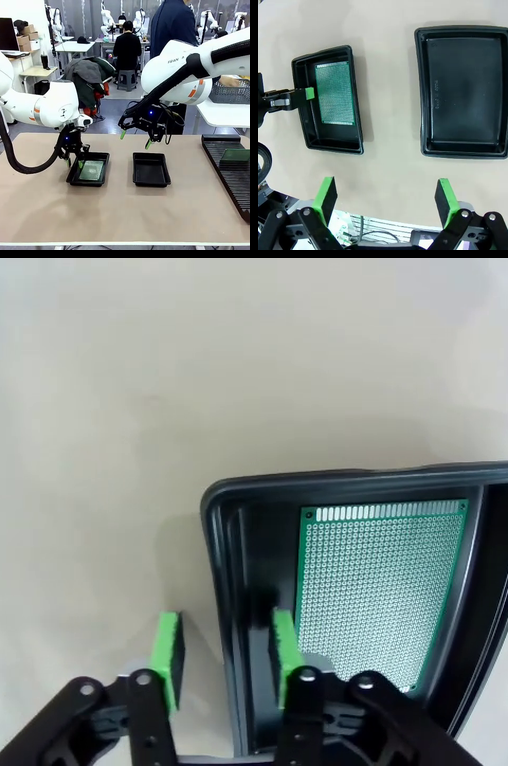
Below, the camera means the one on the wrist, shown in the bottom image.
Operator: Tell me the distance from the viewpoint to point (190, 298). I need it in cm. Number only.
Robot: 11.6
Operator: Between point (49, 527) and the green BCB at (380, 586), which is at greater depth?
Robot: green BCB at (380, 586)
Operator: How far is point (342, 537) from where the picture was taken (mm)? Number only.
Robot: 154
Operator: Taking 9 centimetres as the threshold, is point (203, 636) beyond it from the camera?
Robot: yes
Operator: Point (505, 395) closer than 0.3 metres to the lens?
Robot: yes
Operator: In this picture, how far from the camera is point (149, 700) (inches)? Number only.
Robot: 3.6
